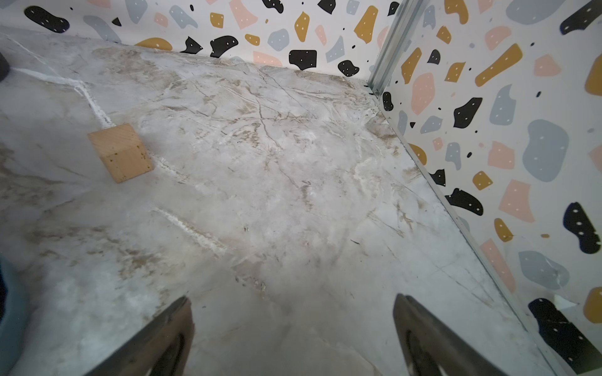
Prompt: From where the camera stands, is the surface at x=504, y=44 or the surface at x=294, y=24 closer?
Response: The surface at x=504, y=44, by the look of it.

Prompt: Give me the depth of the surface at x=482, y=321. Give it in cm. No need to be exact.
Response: Maybe 17 centimeters.

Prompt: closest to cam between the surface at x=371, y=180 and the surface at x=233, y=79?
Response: The nearer one is the surface at x=371, y=180.

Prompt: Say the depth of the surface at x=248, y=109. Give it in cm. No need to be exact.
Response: Close to 28 centimeters.

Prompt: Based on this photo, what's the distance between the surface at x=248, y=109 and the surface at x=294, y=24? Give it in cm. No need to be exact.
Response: Roughly 20 centimeters.

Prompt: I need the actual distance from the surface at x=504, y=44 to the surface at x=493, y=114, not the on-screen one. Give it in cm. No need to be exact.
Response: Around 8 centimeters.

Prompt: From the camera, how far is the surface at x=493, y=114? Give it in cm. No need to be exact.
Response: It's roughly 27 centimeters from the lens.

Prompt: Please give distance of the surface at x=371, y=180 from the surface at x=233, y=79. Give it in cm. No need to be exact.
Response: About 24 centimeters.

